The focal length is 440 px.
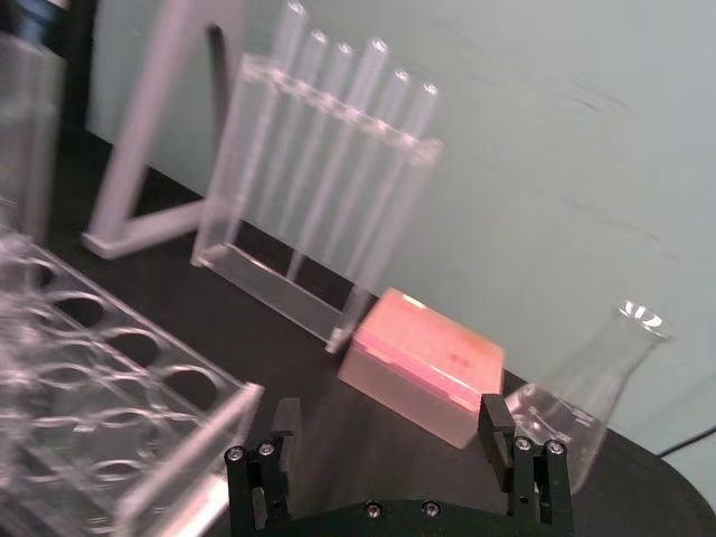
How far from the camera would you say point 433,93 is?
29.3 cm

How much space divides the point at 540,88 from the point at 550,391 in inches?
18.35

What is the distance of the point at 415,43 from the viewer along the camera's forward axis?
65.5 cm

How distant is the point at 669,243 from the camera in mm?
635

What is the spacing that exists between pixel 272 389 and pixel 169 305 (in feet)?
0.361

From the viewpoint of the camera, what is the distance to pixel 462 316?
2.597 ft

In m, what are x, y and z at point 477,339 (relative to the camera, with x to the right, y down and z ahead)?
(0.103, 0.060, 0.378)

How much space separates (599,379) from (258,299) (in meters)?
0.278

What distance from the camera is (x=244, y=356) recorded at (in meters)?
0.334

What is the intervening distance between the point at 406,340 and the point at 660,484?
0.927 feet

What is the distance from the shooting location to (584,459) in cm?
32.2

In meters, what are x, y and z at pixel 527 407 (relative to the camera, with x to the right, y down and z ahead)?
(0.131, 0.106, 0.337)

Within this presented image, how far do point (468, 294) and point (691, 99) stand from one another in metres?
0.413

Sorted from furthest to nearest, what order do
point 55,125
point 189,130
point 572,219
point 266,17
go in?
point 189,130 → point 266,17 → point 572,219 → point 55,125

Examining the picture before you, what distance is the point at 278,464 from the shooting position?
0.440ft

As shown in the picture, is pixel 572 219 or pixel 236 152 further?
pixel 572 219

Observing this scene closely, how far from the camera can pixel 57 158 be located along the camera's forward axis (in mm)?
481

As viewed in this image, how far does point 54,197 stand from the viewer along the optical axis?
41.9 cm

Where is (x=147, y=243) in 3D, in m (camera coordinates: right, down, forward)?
(-0.190, -0.024, 0.397)

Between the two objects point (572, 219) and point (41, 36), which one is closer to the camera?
point (41, 36)

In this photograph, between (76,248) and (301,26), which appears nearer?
(301,26)

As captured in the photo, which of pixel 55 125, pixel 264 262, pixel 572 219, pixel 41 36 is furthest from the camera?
pixel 572 219

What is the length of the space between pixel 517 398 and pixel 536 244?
0.410 meters
